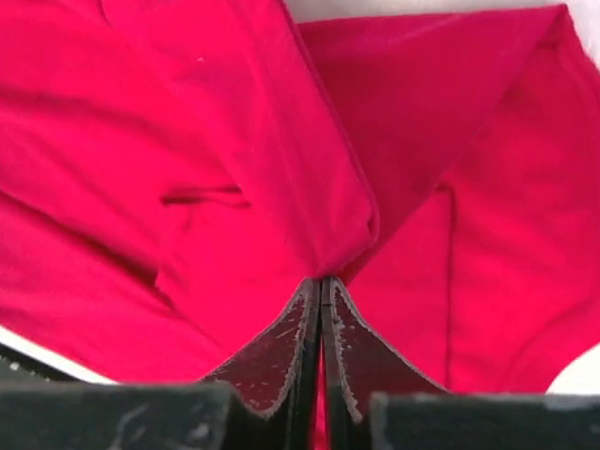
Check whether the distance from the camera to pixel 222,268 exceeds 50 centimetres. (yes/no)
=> no
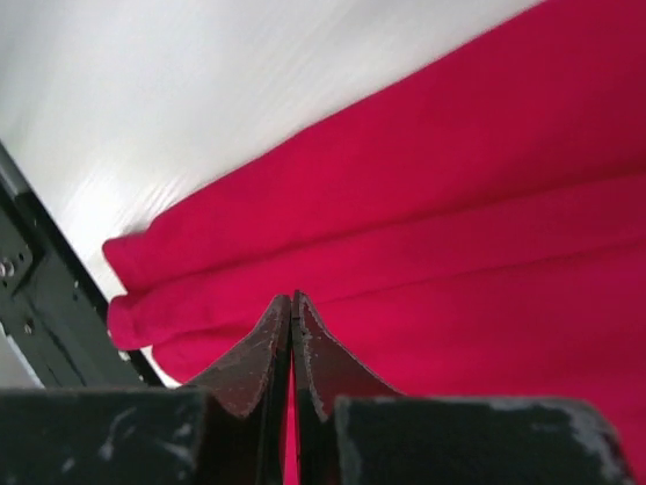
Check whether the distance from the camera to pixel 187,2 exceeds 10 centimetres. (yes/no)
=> yes
